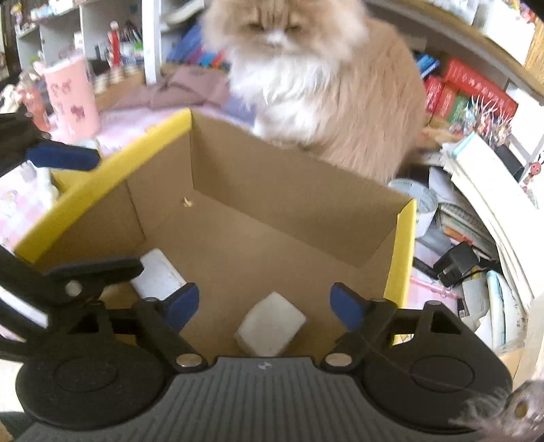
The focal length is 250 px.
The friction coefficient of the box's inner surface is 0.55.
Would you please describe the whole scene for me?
An open box with a brown interior and yellow edges holds a couple of small white objects, with black gripper parts in the foreground. A fluffy orange and white cat is behind the box. The surroundings are cluttered with papers, containers and other household items.
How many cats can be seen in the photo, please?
One cat.
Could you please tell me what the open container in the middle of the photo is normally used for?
A box like this is normally used for storing or carrying things.
How far apart, point to point, are the white rounded block seen at (270, 325) and the spot seen at (456, 264) (cm)?
25.5 centimetres
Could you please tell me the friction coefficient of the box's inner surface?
It is 0.55.
